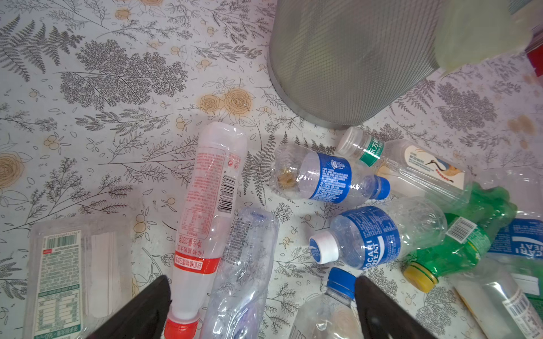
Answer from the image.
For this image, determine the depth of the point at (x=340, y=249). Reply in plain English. 208 millimetres from the camera.
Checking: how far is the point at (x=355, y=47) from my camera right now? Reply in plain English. Estimated at 183 millimetres.
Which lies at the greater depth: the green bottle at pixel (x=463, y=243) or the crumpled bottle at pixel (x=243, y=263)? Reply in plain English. The green bottle, I'd say.
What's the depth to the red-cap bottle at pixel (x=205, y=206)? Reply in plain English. Maybe 186 millimetres.
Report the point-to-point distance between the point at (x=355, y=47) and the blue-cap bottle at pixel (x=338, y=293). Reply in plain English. Approximately 235 millimetres.
